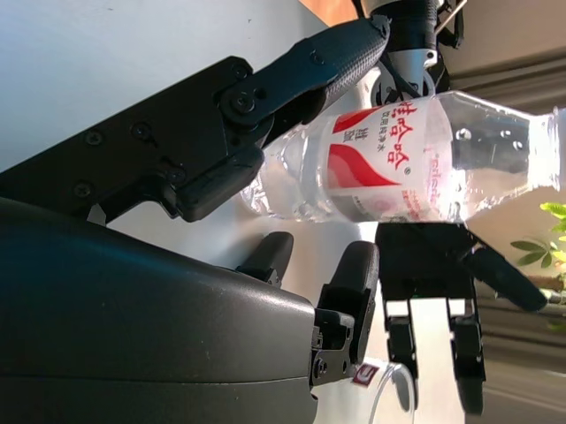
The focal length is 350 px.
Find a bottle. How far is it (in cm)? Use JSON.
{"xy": [445, 156], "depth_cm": 13.7}
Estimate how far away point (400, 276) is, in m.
0.272
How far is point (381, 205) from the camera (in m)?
0.156
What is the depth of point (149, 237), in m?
0.156
